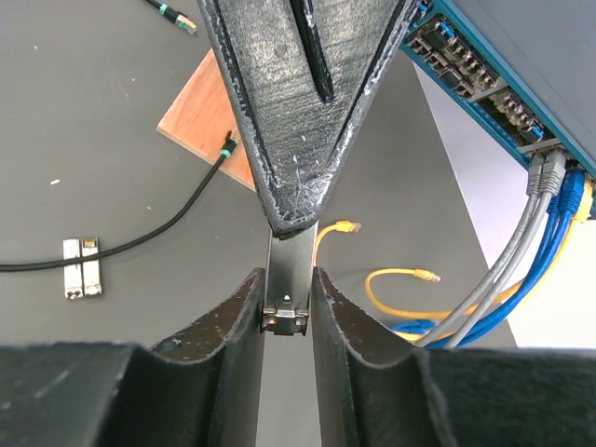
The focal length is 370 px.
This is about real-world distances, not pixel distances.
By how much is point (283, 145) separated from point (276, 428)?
405 mm

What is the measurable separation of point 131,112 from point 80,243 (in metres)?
0.153

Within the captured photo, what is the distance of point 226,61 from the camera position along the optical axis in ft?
0.307

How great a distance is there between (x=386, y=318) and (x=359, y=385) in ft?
1.608

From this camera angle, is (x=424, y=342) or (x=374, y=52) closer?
(x=374, y=52)

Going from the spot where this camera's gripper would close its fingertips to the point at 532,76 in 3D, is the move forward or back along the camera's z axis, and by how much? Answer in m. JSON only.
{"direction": "forward", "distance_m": 0.079}

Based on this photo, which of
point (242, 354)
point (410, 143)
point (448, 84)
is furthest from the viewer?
point (410, 143)

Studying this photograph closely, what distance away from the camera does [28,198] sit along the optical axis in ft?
1.121

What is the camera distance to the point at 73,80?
37.7 cm

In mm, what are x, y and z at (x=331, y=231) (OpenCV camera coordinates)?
(46, 7, 496)

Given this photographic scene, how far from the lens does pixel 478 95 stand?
24.5cm

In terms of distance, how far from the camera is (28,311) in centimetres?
32.7

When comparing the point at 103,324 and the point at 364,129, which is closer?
the point at 103,324

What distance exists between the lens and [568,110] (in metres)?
0.247

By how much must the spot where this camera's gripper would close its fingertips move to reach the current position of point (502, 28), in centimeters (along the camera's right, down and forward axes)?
(12.8, -14.0, 6.9)

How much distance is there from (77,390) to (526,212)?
0.295m

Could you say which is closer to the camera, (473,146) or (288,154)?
(288,154)

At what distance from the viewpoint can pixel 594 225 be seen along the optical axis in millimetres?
499

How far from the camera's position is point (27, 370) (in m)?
0.033

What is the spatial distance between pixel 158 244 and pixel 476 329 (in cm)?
31.3

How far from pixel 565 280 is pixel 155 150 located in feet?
2.010

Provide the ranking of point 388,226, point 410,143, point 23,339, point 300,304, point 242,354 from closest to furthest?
point 242,354
point 300,304
point 23,339
point 388,226
point 410,143

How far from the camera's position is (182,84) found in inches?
17.00

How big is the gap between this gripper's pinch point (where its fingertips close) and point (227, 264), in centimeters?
28.4

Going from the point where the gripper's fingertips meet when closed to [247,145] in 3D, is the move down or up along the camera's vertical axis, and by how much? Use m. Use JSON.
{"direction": "up", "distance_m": 0.042}

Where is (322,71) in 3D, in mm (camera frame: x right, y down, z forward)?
(7, -41, 97)

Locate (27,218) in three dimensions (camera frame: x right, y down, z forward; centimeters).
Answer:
(-25.4, -0.8, 33.9)
